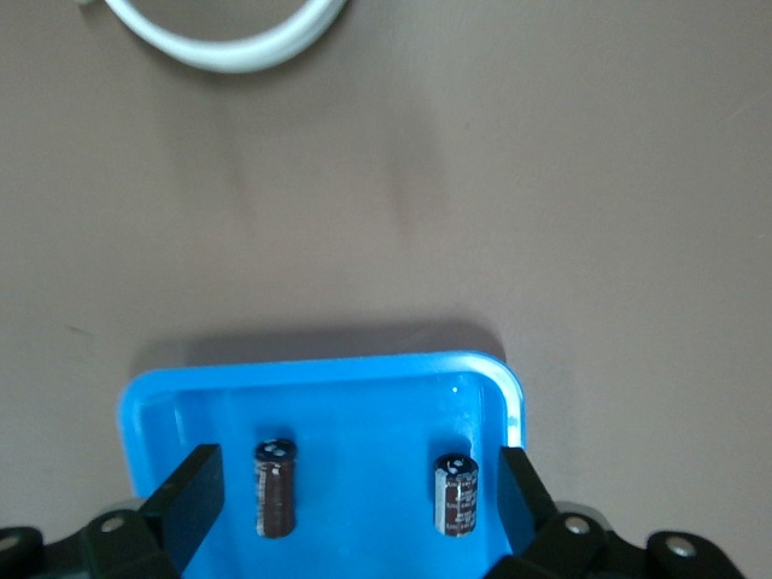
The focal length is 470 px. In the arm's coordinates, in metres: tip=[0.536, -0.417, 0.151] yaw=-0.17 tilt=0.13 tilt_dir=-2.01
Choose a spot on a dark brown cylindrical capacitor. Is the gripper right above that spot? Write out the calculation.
Dark brown cylindrical capacitor: at (456, 471)
Going straight down, the gripper lands at: (382, 337)
Offset right in the image ≈ 0.048 m
Offset up in the image ≈ -0.083 m
Image right, in the arm's axes = (cos(yaw), sin(yaw)) = (cos(-0.17), sin(-0.17)) = (0.986, -0.169)
Image up, in the arm's axes = (-sin(yaw), cos(yaw)) = (0.169, 0.986)
Move = offset right × image right + offset up × image up = 0.048 × (0.986, -0.169) + (-0.083) × (0.169, 0.986) = (0.033, -0.090) m
New position = tip + move = (0.536, -0.417) + (0.033, -0.090) = (0.569, -0.507) m
Length of the move = √(0.033² + (-0.090)²) = 0.096 m
Lined up (within 0.02 m)? 0.096 ≥ 0.02, so no
